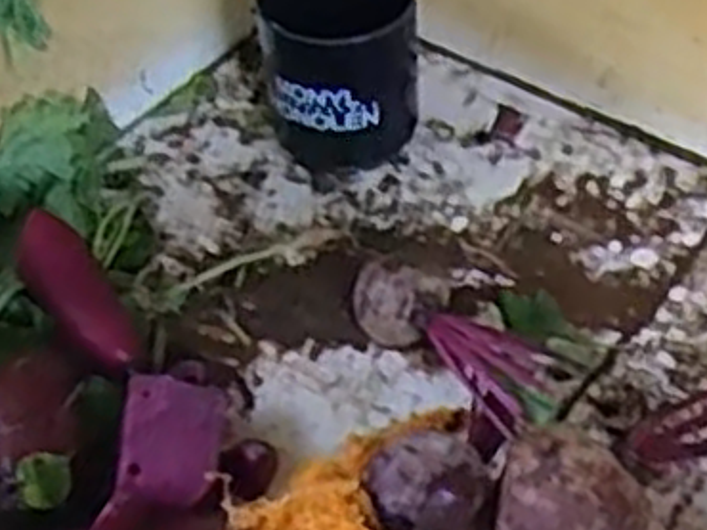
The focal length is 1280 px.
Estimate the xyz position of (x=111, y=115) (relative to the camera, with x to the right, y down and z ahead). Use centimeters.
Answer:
(-13.8, -8.5, 72.8)

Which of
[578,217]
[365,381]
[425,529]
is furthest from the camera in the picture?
[578,217]

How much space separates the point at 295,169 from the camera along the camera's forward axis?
0.717 m

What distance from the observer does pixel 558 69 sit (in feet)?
2.391

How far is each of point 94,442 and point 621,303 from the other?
26.5 cm

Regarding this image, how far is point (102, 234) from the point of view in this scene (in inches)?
26.26

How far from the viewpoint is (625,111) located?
712 mm

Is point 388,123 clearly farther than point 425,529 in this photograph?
Yes

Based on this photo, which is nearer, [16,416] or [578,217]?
[16,416]

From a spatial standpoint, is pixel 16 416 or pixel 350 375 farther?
pixel 350 375

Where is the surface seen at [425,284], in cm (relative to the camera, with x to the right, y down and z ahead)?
(3.3, 0.9, 59.8)

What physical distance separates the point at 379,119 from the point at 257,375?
16.1cm

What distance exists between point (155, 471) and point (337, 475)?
79 mm

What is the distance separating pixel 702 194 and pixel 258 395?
0.262 m

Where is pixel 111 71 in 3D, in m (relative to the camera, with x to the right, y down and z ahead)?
(-0.135, -0.108, 0.711)

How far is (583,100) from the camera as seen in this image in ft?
2.389

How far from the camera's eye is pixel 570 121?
0.728 metres

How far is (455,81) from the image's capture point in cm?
75.6

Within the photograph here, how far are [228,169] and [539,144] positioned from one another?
0.574 ft

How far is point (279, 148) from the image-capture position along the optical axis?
2.388 ft

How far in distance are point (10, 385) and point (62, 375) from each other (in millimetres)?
24

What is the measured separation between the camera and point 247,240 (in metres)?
0.678

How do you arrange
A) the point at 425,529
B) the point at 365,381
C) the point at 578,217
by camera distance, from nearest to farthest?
the point at 425,529 → the point at 365,381 → the point at 578,217
